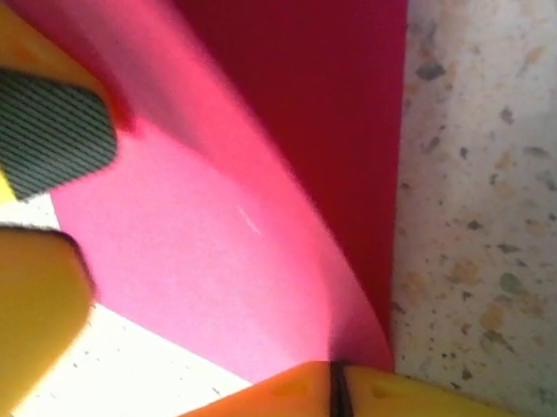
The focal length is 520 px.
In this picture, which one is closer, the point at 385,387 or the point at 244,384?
the point at 385,387

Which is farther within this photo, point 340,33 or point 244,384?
point 244,384

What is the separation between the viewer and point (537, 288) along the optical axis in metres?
0.060

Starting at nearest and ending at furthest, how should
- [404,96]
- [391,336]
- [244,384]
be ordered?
[404,96] < [391,336] < [244,384]

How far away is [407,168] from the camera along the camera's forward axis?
0.064 metres

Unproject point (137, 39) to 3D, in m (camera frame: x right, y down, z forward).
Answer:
(-0.021, -0.025, 0.079)

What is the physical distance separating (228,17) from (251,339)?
0.063 meters

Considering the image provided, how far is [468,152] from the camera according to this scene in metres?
0.058

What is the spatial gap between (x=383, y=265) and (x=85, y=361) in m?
0.137

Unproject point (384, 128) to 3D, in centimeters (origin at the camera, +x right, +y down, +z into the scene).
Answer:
(1.3, -1.0, 6.4)

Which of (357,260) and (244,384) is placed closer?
(357,260)

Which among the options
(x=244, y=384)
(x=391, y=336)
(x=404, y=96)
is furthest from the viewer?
(x=244, y=384)

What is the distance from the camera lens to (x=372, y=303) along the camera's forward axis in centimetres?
7.7

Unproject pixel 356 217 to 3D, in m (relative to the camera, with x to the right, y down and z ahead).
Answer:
(0.011, 0.001, 0.072)

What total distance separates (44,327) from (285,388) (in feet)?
0.113

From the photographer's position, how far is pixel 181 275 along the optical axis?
11.1cm

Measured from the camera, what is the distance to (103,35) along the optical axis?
3.37 inches

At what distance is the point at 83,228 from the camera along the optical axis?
131mm

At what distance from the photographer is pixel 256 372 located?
11.0 cm

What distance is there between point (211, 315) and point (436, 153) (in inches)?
2.63

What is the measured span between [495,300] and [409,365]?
2.1cm

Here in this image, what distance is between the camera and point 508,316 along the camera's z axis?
64 millimetres
